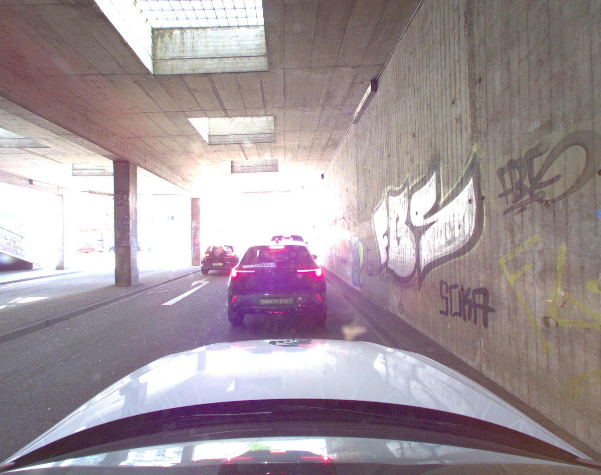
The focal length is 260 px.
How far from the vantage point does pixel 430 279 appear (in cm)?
382

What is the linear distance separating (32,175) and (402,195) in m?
16.6

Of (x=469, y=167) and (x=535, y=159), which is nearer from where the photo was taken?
(x=535, y=159)

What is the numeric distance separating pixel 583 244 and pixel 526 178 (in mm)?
673

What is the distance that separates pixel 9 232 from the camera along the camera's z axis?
1357cm

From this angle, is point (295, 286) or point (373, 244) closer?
point (295, 286)

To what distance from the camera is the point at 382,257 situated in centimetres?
566

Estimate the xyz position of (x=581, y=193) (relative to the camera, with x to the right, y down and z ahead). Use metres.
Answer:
(1.94, -0.30, 1.93)

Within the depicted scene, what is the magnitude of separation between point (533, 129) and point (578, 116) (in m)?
0.32

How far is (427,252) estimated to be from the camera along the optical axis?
3.91m

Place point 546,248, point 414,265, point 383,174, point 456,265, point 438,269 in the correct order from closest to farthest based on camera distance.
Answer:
point 546,248, point 456,265, point 438,269, point 414,265, point 383,174

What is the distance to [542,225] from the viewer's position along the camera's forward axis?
220cm

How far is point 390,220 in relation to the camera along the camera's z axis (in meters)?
5.20

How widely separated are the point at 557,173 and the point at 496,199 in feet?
1.92

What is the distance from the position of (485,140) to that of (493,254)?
1143mm

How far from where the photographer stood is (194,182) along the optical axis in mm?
13949

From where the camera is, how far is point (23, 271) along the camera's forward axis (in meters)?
14.2

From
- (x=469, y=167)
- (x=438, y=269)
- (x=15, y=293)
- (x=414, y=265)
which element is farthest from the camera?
(x=15, y=293)

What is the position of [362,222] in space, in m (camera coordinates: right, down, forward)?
(1.62, -0.41, 7.10)

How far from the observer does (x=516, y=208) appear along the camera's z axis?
242 centimetres

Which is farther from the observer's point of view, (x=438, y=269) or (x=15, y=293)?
(x=15, y=293)

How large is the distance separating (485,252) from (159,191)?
1763 cm

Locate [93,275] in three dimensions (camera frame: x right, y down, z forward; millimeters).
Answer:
(-10568, 1903, 12814)
